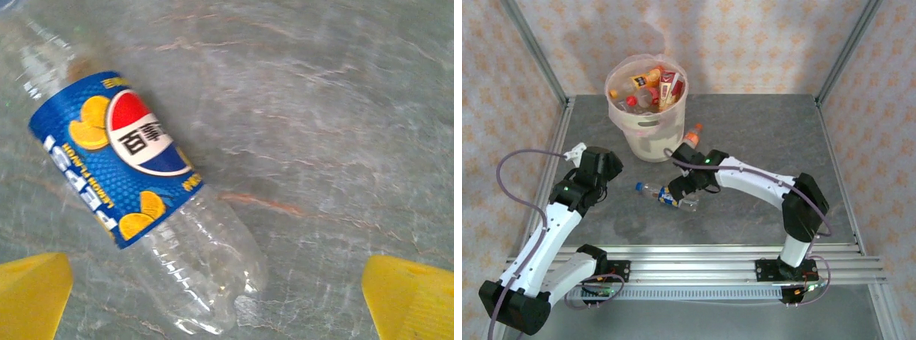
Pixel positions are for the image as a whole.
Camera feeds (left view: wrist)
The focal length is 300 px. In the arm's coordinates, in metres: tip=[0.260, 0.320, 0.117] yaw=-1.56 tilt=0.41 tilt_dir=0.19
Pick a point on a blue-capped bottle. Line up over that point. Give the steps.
Blue-capped bottle: pixel (134, 174)
Going straight down, the gripper lands at: (228, 202)
Gap right in the image ≈ -0.044 m
Gap up in the image ≈ 0.023 m
Image right, in the arm's axes = (cos(yaw), sin(yaw)) = (cos(-1.56), sin(-1.56)) = (0.011, -1.000)
Image up, in the arm's axes = (-sin(yaw), cos(yaw)) = (1.000, 0.011)
Move = gap right * image right + gap up * image up = -0.044 * (0.011, -1.000) + 0.023 * (1.000, 0.011) = (0.023, 0.044) m
Target = tip + move = (0.260, 0.320) + (0.023, 0.044) = (0.283, 0.364) m
Distance to move = sqrt(0.023^2 + 0.044^2) = 0.050 m
Lined up already (within 0.02 m)? 0.050 >= 0.02, so no
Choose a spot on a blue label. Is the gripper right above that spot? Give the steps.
Blue label: pixel (116, 167)
Going straight down, the gripper lands at: (228, 202)
Gap right in the image ≈ -0.052 m
Gap up in the image ≈ 0.027 m
Image right, in the arm's axes = (cos(yaw), sin(yaw)) = (cos(-1.56), sin(-1.56)) = (0.011, -1.000)
Image up, in the arm's axes = (-sin(yaw), cos(yaw)) = (1.000, 0.011)
Move = gap right * image right + gap up * image up = -0.052 * (0.011, -1.000) + 0.027 * (1.000, 0.011) = (0.026, 0.052) m
Target = tip + move = (0.260, 0.320) + (0.026, 0.052) = (0.286, 0.372) m
Distance to move = sqrt(0.026^2 + 0.052^2) = 0.058 m
Lined up (within 0.02 m)? 0.058 >= 0.02, so no
